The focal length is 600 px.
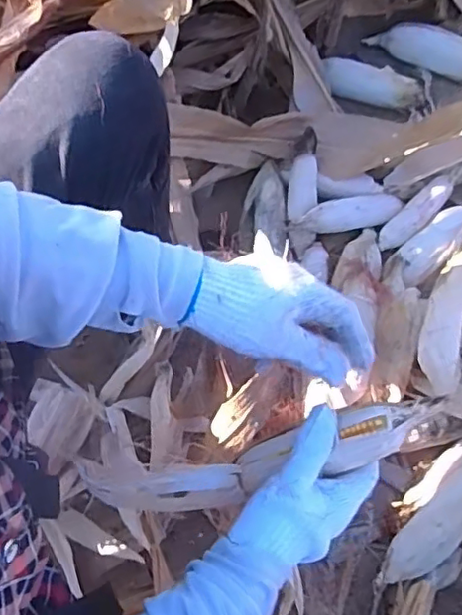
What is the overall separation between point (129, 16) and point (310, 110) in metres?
0.325

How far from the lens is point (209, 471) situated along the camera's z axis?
1.701 ft

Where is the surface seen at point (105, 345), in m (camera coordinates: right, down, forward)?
(-0.203, 0.063, 0.952)

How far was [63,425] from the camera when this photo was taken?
0.787 m

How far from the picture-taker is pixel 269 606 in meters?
0.432

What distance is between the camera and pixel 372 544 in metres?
0.847

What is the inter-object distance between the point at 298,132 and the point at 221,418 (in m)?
0.493

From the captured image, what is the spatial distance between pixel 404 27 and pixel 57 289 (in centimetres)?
101.2

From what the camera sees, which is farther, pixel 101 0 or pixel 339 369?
pixel 101 0

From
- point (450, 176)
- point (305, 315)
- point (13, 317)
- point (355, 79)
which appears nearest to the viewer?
point (13, 317)

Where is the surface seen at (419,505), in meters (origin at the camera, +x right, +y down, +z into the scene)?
(0.261, 0.280, 0.849)

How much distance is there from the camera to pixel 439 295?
84.0 centimetres

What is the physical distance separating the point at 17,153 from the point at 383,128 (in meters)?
0.689

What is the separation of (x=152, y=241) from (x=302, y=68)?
2.386 ft

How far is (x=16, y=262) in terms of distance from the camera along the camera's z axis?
379 millimetres

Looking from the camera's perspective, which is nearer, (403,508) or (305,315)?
(305,315)

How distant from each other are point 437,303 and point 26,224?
607 millimetres

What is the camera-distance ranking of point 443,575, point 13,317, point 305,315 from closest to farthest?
point 13,317
point 305,315
point 443,575

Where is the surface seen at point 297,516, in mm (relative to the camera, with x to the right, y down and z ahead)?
(48, 156, 441)

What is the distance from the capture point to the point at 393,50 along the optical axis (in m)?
1.172

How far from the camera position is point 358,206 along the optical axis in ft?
3.295

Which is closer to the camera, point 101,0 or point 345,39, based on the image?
point 101,0

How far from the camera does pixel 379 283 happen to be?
0.925 meters
